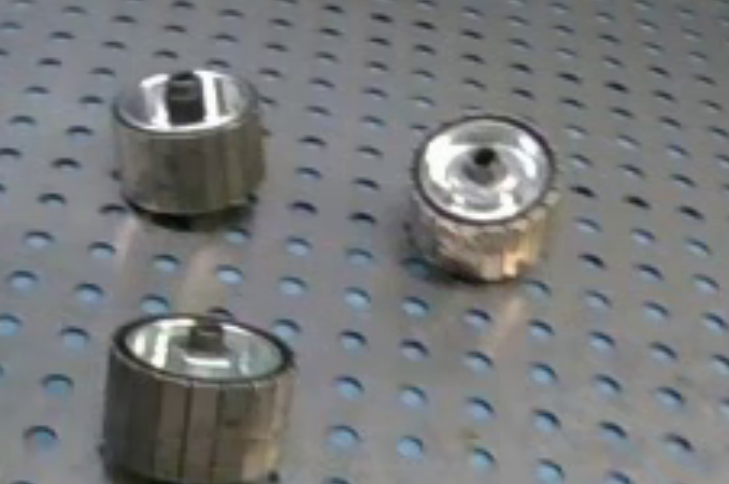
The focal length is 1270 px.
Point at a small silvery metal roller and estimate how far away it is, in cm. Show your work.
Position in the image: (191, 159)
Edges: (117, 141), (262, 141)
Apparent size = 262 - 117 = 145 px
True size: about 3.4 cm
Depth = focal length * true size / apparent size = 1270 * 3.4 / 145 = 29.8 cm
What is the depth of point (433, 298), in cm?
29.4
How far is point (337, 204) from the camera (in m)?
0.314
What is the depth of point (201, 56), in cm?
35.3
